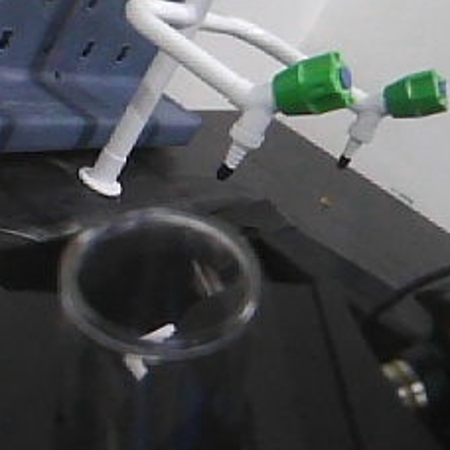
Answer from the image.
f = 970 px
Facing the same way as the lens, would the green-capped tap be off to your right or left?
right
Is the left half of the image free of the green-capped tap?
yes
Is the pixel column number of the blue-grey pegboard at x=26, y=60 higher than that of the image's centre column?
no
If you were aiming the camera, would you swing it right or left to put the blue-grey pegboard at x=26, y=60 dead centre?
left
